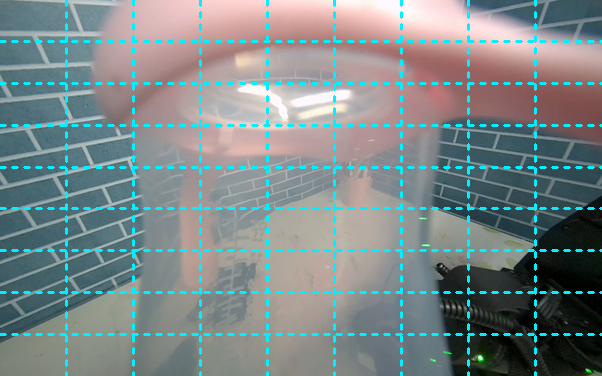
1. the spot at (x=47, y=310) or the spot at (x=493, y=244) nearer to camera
The spot at (x=47, y=310).
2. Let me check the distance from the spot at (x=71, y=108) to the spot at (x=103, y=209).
Around 7.4 in.
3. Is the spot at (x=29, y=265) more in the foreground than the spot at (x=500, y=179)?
Yep.
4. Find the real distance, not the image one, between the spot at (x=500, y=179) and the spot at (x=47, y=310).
Around 44.4 in.
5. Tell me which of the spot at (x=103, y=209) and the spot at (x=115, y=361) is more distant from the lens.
The spot at (x=103, y=209).
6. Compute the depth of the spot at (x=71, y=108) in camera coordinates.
Around 14.9 in.
